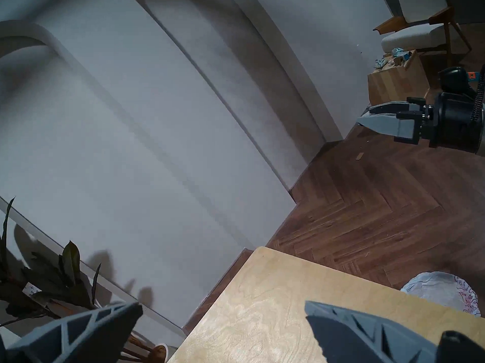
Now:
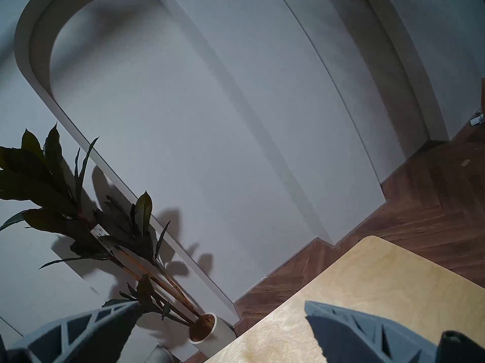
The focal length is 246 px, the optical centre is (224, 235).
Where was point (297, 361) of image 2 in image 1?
[216, 361]
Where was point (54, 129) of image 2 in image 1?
out of view
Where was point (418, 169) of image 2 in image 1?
[319, 170]
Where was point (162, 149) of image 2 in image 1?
[80, 195]
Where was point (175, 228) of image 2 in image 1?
[107, 270]
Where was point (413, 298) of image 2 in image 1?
[290, 290]
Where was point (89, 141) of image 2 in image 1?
[6, 201]
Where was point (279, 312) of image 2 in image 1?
[200, 326]
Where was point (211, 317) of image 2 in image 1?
[162, 347]
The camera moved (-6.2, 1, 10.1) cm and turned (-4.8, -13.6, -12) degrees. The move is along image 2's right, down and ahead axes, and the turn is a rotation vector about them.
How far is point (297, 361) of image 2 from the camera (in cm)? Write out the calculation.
Match in image 1: (216, 361)
Lens distortion: too large to triangulate
Estimated depth ≈ 35.3 cm
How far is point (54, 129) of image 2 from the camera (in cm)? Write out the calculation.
Match in image 1: out of view, so can't triangulate
Estimated depth ≈ 86.6 cm
